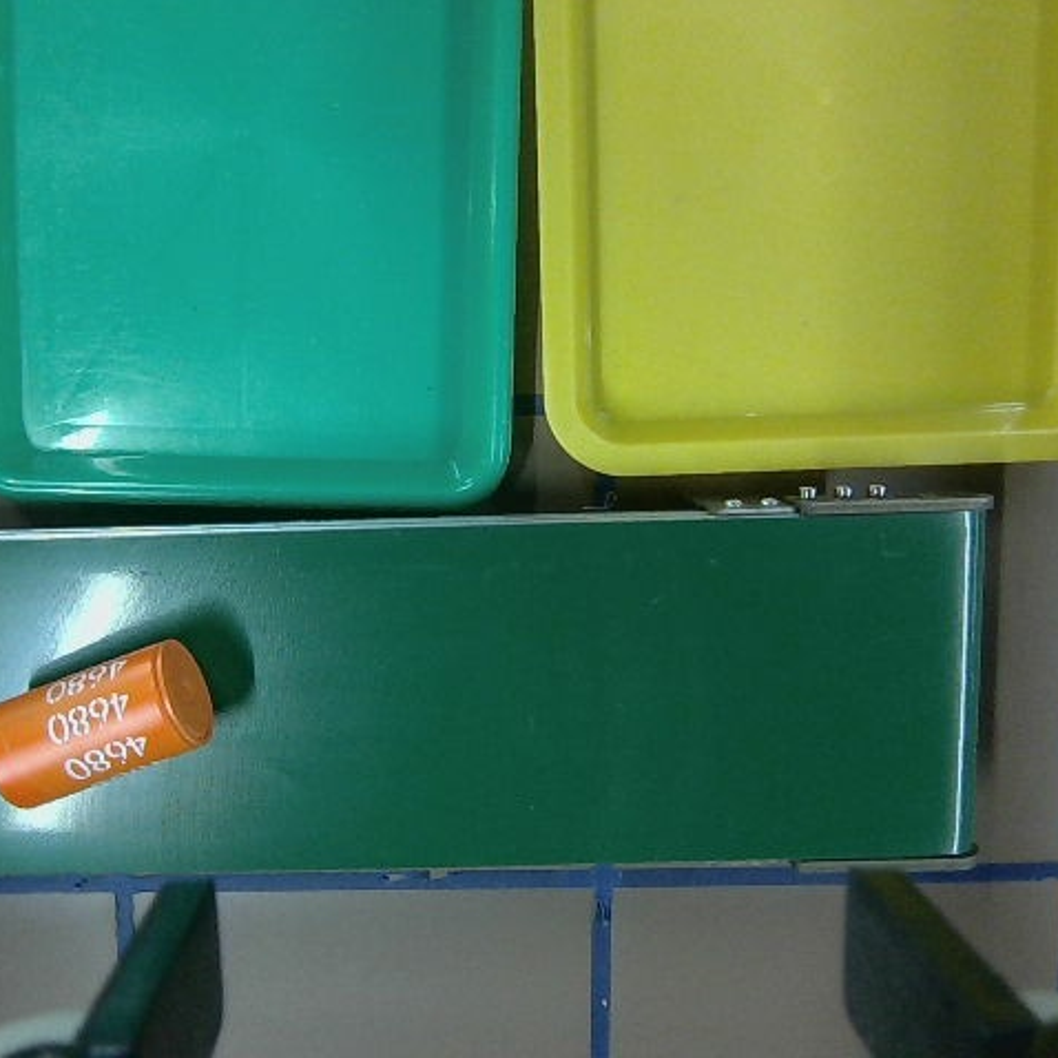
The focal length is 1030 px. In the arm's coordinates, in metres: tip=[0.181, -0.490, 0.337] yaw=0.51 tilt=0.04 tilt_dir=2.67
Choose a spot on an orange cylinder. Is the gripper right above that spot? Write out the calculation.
Orange cylinder: pixel (138, 709)
Spot straight below the gripper: (495, 616)
Gap right in the picture ≈ -0.142 m
Gap up in the picture ≈ -0.031 m
Picture right, in the arm's axes = (cos(yaw), sin(yaw)) = (cos(0.51), sin(0.51)) = (0.873, 0.488)
Picture up, in the arm's axes = (-sin(yaw), cos(yaw)) = (-0.488, 0.873)
Move = gap right * picture right + gap up * picture up = -0.142 * (0.873, 0.488) + (-0.031) * (-0.488, 0.873) = (-0.109, -0.096) m
Goal = tip + move = (0.181, -0.490) + (-0.109, -0.096) = (0.072, -0.586) m
Length of the move = sqrt((-0.109)^2 + (-0.096)^2) = 0.145 m
Lined up (within 0.02 m)? 0.145 >= 0.02, so no
